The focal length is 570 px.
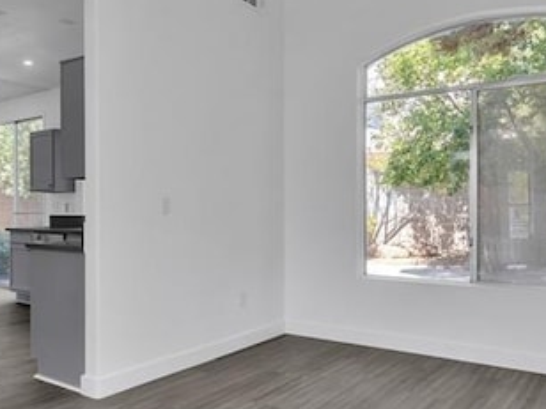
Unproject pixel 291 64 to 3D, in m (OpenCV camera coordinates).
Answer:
(0.15, -1.22, 5.13)

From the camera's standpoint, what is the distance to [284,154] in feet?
16.9

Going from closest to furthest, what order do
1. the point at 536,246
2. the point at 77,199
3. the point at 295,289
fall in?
the point at 536,246 < the point at 295,289 < the point at 77,199

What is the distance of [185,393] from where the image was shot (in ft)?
11.0

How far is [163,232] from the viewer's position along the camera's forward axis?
3.76 metres

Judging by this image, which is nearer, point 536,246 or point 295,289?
point 536,246

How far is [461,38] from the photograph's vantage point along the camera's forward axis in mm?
4495

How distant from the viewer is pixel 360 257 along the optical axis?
478 cm

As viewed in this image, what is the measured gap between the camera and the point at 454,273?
14.7 feet

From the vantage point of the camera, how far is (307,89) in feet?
16.6

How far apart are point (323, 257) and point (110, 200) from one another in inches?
84.5

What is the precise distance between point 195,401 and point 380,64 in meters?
3.06

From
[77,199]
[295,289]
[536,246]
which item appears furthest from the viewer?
[77,199]

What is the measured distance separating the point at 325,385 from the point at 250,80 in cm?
247

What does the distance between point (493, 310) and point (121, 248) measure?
105 inches

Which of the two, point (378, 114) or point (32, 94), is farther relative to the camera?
point (32, 94)

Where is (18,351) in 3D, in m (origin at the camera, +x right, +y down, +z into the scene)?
(-2.05, 1.19, 4.40)

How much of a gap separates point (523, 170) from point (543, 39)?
2.97 feet

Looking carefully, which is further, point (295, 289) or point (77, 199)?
point (77, 199)

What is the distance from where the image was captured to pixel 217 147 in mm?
4291

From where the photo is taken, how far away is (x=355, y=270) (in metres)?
4.77

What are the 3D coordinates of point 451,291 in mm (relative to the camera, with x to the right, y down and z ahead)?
(1320, 659, 4372)

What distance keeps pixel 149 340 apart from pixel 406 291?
2.07 m
